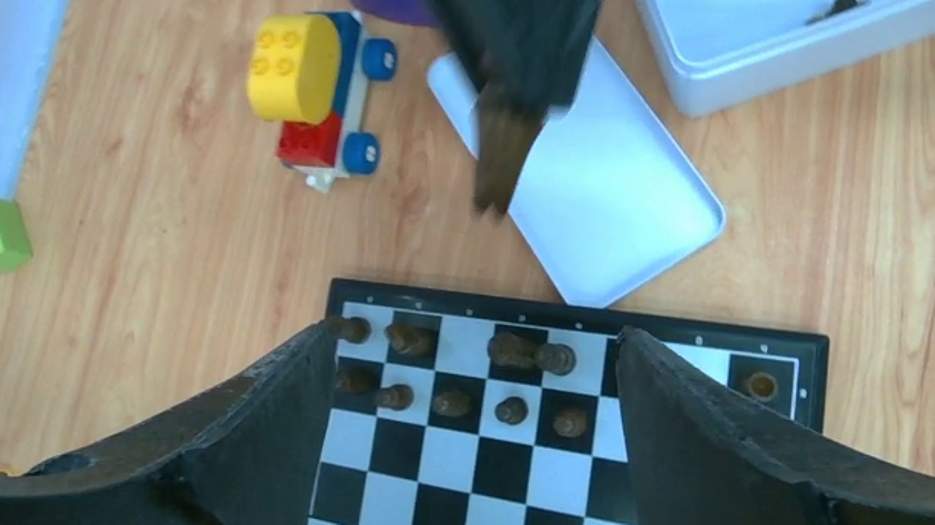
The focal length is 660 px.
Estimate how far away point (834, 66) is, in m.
0.360
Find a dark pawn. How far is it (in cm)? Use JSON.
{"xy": [391, 396], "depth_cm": 36.4}
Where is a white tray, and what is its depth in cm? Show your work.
Location: (616, 208)
Opposite edges: (523, 233), (666, 130)
Size in pixels = sqrt((666 - 523)**2 + (233 - 130)**2) = 176 px
Real size ~ 10.1 cm
Distance from the camera = focal length * real size / size in pixels = 660 * 10.1 / 176 = 37.9 cm
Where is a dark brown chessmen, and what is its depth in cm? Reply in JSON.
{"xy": [410, 338], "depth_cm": 35.7}
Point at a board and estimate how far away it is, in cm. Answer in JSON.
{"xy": [472, 513], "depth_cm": 36.1}
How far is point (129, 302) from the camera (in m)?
0.471
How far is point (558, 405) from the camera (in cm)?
35.9
